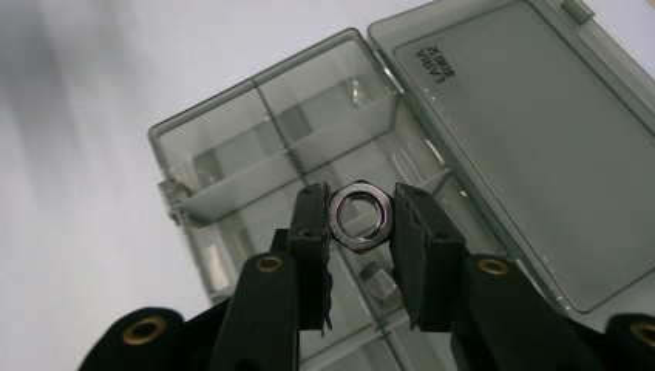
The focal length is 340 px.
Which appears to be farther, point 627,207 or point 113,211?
point 113,211

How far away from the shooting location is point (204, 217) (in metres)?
0.192

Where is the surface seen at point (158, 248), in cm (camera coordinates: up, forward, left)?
(-3.9, 20.8, 10.5)

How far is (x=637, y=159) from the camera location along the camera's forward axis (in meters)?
0.191

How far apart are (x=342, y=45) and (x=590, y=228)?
17.2 centimetres

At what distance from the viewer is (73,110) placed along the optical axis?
0.812 ft

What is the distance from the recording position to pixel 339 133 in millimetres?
183

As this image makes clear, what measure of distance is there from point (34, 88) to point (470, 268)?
331 mm

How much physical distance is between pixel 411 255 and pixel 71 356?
0.722 ft

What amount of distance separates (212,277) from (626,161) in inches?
9.81

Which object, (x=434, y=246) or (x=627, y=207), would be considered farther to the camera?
(x=627, y=207)

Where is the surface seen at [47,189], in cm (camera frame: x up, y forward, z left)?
(-0.3, 23.0, 19.3)

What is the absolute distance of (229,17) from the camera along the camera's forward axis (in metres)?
0.255

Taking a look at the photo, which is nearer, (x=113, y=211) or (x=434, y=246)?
(x=434, y=246)

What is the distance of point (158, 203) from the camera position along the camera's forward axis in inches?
8.52

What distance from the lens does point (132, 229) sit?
0.701ft

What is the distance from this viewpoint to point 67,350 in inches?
7.72

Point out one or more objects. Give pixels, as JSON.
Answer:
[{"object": "open compartment box", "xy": [255, 163]}, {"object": "steel nut", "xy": [360, 215]}]
